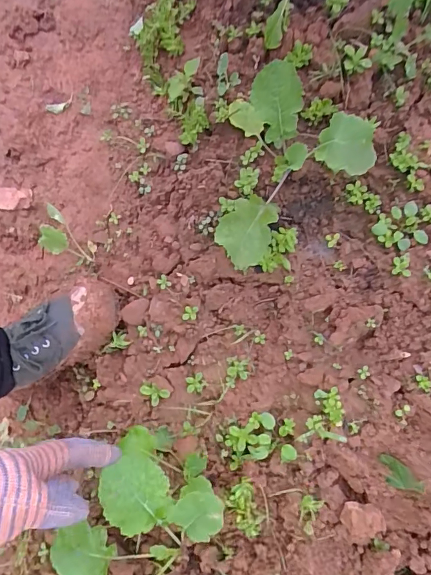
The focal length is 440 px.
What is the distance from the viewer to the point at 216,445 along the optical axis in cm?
54.9

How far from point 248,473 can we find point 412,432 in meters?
0.192

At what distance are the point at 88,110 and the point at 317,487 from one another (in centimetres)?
64.7

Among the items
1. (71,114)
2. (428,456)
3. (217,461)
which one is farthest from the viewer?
(71,114)

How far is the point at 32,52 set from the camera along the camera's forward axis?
72.1 centimetres

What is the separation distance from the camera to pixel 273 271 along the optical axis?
1.732ft

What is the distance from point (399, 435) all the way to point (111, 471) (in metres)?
0.305

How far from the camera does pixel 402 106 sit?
1.654 feet

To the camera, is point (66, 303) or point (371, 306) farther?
point (66, 303)

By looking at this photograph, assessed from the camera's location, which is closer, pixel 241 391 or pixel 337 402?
pixel 337 402

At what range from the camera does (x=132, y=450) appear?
0.484 m

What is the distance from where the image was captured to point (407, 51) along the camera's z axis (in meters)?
0.492

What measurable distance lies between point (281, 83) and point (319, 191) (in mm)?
143

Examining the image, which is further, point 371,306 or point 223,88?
point 223,88

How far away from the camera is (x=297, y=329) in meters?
0.514

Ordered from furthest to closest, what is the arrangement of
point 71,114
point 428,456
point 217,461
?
point 71,114, point 217,461, point 428,456

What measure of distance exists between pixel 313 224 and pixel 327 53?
199mm

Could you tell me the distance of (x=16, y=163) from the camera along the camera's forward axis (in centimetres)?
73.7

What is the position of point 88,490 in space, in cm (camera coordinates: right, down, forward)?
(-16.5, 26.4, 57.6)

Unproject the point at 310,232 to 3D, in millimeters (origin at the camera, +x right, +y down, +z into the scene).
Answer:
(116, -66, 539)

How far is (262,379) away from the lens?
1.733 ft

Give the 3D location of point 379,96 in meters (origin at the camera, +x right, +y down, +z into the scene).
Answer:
(0.190, -0.222, 0.514)

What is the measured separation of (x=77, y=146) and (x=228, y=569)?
2.088ft
